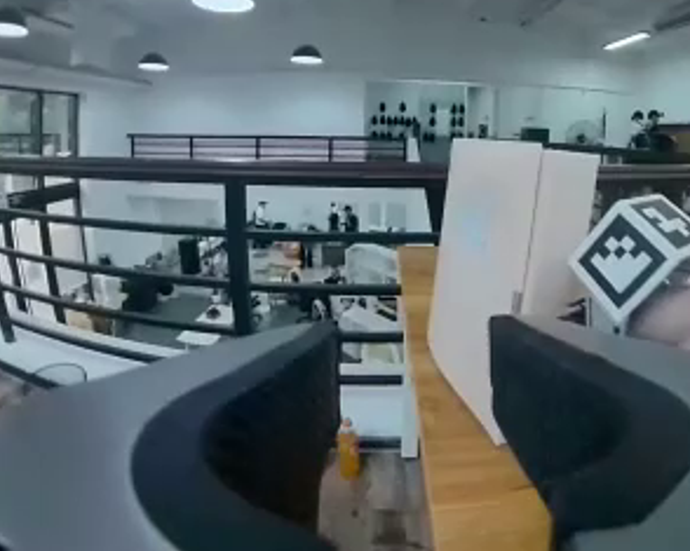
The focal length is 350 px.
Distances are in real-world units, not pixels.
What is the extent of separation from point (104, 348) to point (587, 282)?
1.71 metres

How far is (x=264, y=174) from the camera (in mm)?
1059

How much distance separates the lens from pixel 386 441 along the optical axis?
1.32m

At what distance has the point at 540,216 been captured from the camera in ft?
0.96

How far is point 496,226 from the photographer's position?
36.5 centimetres

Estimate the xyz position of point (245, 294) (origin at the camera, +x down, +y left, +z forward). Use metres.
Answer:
(0.070, 0.332, 1.238)

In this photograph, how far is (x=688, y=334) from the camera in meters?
0.20

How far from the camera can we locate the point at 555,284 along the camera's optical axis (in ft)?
1.03

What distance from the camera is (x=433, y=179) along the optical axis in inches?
39.67

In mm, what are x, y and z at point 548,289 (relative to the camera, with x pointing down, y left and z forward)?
(23, -191, 317)

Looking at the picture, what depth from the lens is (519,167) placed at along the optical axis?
31.4 cm

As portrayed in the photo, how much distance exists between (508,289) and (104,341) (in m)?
1.68

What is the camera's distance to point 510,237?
33.6 centimetres

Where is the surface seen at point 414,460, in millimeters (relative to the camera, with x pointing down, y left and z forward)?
(665, -220, 1268)

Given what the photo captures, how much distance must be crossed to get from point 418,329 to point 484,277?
246 mm

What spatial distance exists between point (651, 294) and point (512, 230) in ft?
0.48
